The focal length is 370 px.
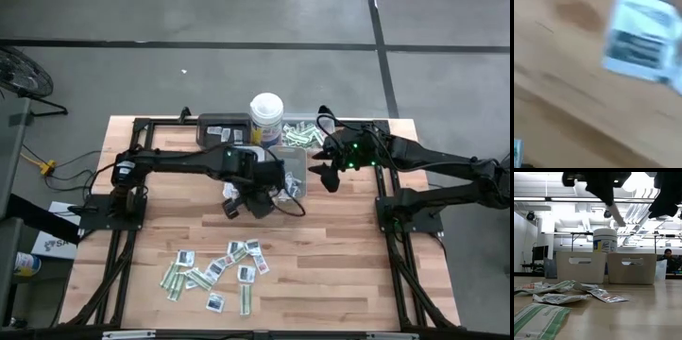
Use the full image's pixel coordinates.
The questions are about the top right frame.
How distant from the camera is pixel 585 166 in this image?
27.0 centimetres

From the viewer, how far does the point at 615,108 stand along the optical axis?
272 mm

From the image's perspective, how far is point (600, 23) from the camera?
27.1 centimetres

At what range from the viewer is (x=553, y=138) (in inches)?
10.58

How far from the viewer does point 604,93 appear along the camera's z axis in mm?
271

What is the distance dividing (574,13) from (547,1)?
0.021 m

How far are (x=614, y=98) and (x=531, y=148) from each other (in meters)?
0.070

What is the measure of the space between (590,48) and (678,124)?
0.080m

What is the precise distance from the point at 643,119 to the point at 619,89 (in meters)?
0.027

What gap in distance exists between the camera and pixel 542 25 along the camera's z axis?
0.268 meters

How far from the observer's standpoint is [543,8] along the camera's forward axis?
0.268 metres

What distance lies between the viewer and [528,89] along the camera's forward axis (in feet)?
0.877

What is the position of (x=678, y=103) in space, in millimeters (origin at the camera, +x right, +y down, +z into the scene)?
(52, 14, 275)

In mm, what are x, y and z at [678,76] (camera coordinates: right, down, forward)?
(51, -4, 271)

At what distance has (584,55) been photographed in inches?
10.65

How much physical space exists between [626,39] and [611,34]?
0.035 ft

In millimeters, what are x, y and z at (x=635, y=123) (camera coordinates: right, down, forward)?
(25, 28, 273)
